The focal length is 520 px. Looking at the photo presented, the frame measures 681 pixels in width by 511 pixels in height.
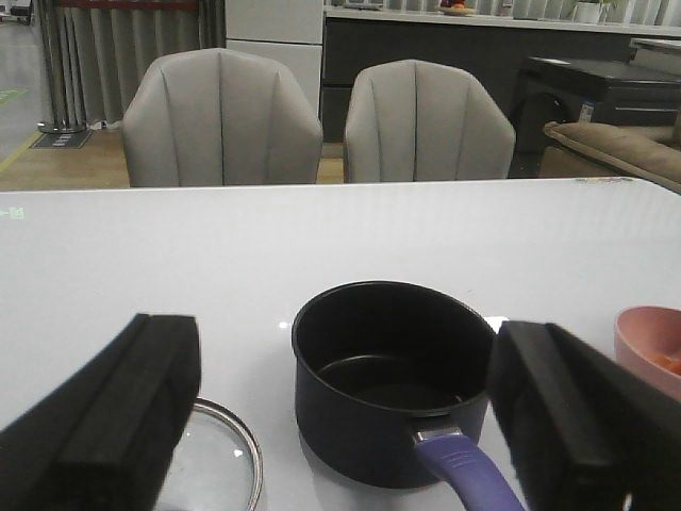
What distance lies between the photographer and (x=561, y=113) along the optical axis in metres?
2.136

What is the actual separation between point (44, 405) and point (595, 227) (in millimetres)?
934

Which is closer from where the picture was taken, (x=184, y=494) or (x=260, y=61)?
(x=184, y=494)

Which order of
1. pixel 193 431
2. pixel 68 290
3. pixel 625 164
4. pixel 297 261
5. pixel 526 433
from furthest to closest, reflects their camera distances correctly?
pixel 625 164 → pixel 297 261 → pixel 68 290 → pixel 193 431 → pixel 526 433

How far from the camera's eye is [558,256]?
77.9 centimetres

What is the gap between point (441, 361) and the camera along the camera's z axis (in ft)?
1.627

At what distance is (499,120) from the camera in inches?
55.14

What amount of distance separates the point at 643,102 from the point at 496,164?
3.103 feet

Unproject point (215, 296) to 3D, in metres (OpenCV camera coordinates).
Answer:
(-0.150, 0.077, 0.620)

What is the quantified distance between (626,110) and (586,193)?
45.96 inches

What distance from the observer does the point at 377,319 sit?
1.677 feet

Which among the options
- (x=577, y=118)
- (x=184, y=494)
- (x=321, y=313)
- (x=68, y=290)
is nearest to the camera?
(x=184, y=494)

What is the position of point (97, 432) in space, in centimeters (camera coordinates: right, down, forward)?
(-3.4, 2.8, 7.4)

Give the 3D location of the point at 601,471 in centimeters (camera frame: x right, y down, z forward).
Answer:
(3.6, 3.3, 7.3)

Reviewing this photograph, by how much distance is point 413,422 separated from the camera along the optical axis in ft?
1.154

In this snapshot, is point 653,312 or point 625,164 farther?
point 625,164

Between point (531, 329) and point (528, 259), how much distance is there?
701 millimetres

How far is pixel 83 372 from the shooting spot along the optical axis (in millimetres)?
86

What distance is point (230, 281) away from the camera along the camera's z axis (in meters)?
0.652

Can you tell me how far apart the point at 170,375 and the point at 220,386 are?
0.419 m

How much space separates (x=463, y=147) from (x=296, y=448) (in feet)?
3.852

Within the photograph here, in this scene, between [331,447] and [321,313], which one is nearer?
[331,447]

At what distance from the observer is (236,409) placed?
459mm
